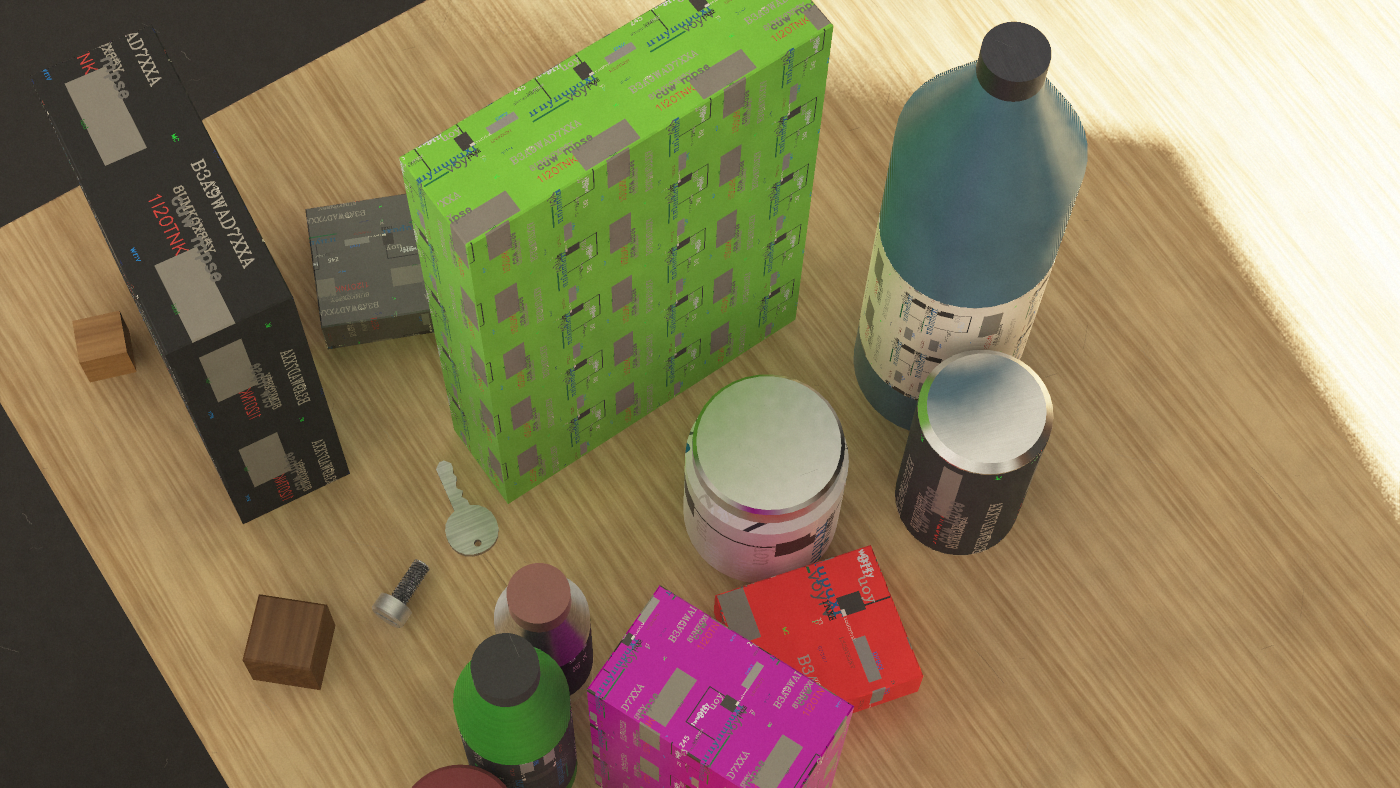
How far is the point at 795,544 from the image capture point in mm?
1143

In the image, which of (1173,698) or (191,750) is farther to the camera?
(191,750)

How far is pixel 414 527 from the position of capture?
120.4 cm

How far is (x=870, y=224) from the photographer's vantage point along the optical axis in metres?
1.28

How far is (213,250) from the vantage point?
1.03 metres

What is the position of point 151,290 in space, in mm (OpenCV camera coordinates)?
(-245, -46, 1022)

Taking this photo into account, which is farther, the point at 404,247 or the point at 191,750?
the point at 191,750

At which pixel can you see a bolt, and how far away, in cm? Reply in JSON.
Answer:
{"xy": [400, 597], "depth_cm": 117.4}

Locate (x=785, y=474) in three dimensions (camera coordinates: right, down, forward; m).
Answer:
(0.042, 0.039, 1.114)

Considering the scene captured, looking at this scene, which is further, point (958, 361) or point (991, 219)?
point (958, 361)

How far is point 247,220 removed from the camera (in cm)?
103.7

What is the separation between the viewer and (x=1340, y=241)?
1284 mm

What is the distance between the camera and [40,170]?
2034 mm

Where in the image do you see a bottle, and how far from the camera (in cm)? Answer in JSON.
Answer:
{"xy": [550, 620], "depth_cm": 106.4}

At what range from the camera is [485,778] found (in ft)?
3.44

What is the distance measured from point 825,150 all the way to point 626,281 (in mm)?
267

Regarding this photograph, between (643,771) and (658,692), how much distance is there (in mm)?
80

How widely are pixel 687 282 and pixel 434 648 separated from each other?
23.4cm

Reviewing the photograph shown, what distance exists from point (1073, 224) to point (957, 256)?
259 mm
